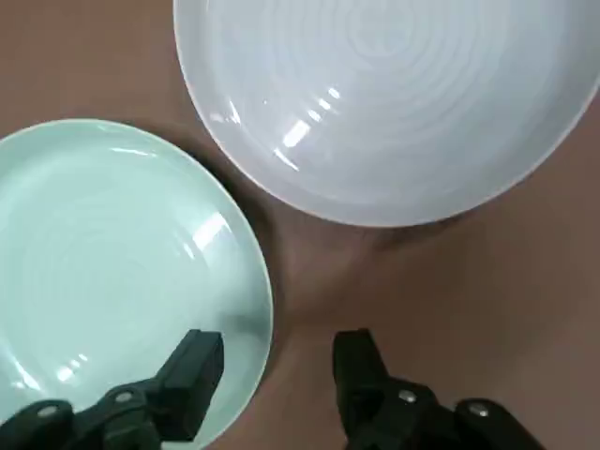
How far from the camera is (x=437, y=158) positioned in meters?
0.171

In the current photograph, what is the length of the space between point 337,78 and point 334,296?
10.9 centimetres

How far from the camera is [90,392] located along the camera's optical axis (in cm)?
21.2

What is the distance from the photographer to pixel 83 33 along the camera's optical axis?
18.5cm

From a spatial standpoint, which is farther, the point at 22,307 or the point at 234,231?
the point at 22,307

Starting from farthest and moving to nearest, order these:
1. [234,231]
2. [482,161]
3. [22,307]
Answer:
[22,307] → [234,231] → [482,161]

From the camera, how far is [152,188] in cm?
19.1

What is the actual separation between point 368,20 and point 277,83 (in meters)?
0.051

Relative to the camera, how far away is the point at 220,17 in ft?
0.569

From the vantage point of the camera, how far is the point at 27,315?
0.209m

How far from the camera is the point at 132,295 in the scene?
201 millimetres

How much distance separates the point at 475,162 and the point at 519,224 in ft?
0.131

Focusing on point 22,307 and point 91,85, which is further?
point 22,307

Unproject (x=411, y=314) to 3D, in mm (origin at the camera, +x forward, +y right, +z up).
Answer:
(187, 56, -44)

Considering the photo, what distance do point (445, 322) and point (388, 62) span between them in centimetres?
13.2

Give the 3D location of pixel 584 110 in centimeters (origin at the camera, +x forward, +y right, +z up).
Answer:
(14.9, 11.7, 4.9)

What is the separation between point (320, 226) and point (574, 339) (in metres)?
0.141

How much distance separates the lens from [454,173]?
16.9 cm

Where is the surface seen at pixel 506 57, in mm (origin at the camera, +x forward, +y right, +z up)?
(163, 93, 78)

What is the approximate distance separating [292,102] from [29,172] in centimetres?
14.8

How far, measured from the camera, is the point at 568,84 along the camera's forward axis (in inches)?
6.14

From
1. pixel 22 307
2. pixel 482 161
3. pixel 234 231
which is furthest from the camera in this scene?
pixel 22 307

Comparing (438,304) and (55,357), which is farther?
(55,357)
